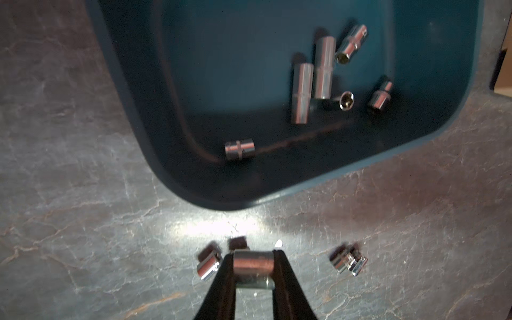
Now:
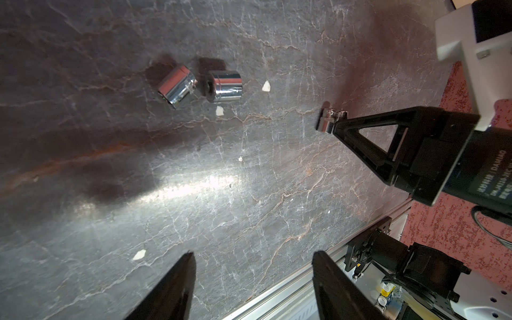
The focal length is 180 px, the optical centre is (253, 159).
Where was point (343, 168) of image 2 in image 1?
[372, 292]
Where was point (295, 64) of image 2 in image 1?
[306, 223]
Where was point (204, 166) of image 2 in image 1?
hidden
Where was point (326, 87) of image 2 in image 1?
[342, 231]
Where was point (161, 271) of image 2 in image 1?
out of view
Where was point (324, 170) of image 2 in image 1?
[346, 296]
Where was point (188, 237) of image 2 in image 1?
out of view
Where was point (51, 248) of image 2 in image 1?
out of view
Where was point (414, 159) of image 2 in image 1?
out of view
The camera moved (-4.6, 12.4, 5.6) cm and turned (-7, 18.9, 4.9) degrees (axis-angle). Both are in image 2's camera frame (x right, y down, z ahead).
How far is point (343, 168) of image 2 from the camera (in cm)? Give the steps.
Same point in image 1: (372, 292)
Lens distortion: small, but non-square pixels can throw off triangulation
Estimated depth ≈ 27.5 cm
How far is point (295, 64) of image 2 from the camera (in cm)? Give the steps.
Same point in image 1: (306, 223)
Lens distortion: small, but non-square pixels can throw off triangulation
Estimated depth ≈ 17.0 cm
